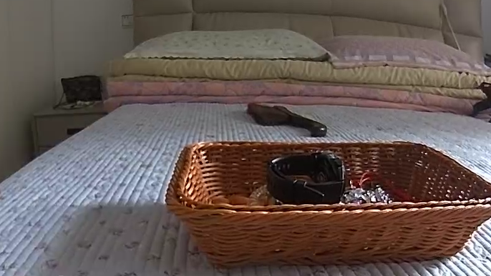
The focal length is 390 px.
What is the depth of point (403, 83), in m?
1.20
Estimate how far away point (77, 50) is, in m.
1.93
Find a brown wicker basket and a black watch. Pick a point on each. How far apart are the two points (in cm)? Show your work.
Brown wicker basket: pixel (339, 236), depth ≈ 27.2 cm
Black watch: pixel (306, 178), depth ≈ 33.9 cm
Gap in the image plane ≈ 4.4 cm
Depth gap = 33.9 − 27.2 = 6.7 cm
Distance = √(gap in the image plane² + depth gap²) = √(4.4² + 6.7²) = 8.0 cm
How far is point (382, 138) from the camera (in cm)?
73.6
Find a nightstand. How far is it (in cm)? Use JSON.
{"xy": [64, 123], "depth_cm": 170.4}
